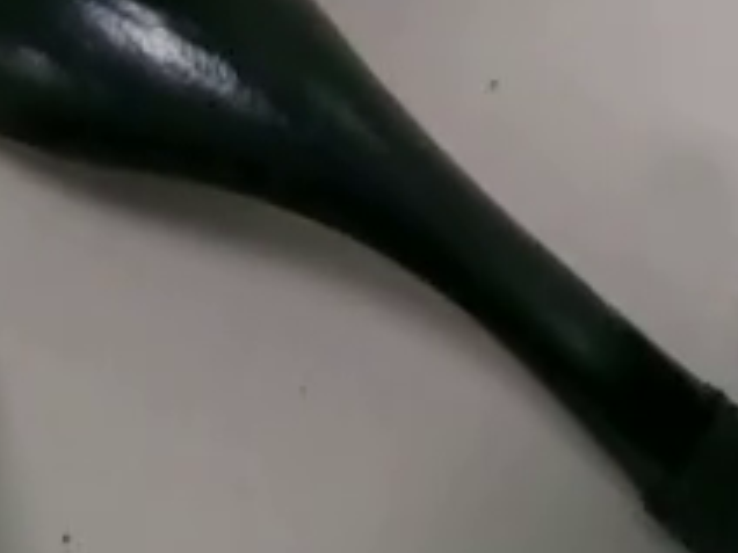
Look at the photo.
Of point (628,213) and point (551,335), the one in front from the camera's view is point (551,335).
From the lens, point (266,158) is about 4.3in away.
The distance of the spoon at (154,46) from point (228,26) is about 0.3in.
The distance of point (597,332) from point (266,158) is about 1.5in.
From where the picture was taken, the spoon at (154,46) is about 4.3in away.
